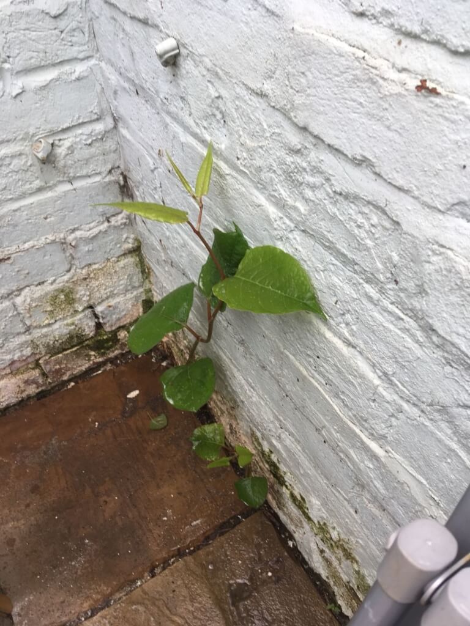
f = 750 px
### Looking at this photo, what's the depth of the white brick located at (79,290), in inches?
~48.7 in

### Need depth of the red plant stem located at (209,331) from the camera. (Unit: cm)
~105.0 cm

